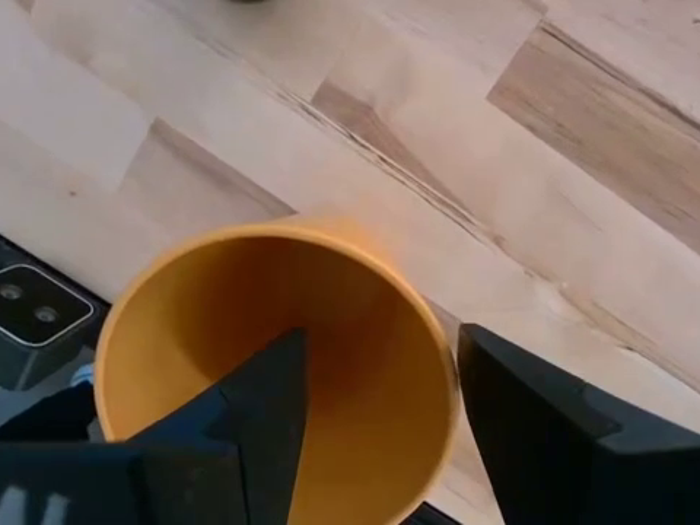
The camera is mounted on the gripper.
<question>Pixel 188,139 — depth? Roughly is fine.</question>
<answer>0.22 metres</answer>
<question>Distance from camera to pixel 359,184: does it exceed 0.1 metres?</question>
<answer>Yep</answer>
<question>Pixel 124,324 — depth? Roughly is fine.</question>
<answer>0.11 metres</answer>
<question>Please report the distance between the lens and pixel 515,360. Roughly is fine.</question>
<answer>0.08 metres</answer>
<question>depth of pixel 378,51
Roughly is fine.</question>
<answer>0.21 metres</answer>
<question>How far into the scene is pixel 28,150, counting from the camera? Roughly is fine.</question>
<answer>0.23 metres</answer>
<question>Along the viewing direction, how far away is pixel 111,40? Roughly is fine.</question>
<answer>0.21 metres</answer>
